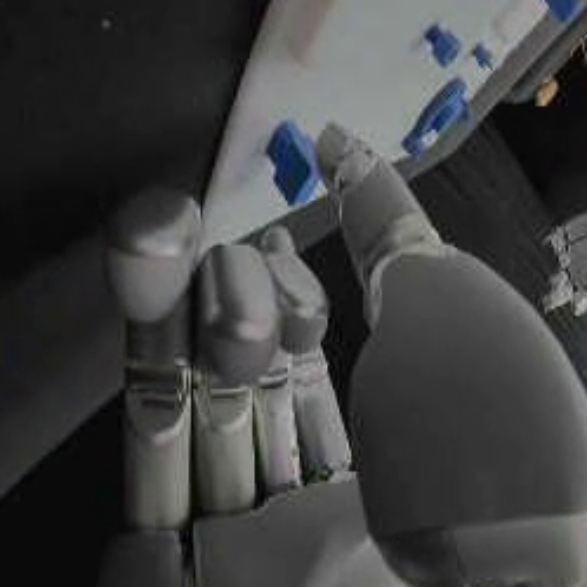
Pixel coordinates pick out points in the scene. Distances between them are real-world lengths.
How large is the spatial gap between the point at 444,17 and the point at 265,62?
0.331ft

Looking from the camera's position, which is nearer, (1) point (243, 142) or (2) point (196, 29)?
(2) point (196, 29)

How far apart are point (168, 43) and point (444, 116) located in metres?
0.256

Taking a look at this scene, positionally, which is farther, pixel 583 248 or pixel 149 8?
pixel 583 248

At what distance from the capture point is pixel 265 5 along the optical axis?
88 millimetres

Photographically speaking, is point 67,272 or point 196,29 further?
point 67,272

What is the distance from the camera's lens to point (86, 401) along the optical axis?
0.229m

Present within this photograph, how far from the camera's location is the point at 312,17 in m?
0.083

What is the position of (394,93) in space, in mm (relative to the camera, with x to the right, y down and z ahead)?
(61, -102, 178)

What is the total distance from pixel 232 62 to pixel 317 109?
0.170 ft

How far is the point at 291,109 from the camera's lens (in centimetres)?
12.8

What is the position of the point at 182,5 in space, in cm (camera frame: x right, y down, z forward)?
(-3.2, -6.1, 7.1)

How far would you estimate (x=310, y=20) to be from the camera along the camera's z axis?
8.4 centimetres

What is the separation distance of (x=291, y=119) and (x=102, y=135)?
78 mm

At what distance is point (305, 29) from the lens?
87 mm

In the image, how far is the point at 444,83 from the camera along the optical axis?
0.756ft

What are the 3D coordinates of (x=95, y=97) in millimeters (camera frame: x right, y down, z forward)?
(-56, -42, 74)

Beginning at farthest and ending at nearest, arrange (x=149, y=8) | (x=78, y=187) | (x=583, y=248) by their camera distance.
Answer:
(x=583, y=248), (x=78, y=187), (x=149, y=8)

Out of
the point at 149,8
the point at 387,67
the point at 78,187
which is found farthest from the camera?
the point at 387,67

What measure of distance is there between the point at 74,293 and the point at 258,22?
4.69 inches

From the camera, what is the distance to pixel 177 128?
4.20 inches

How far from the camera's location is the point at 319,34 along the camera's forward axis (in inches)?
3.42
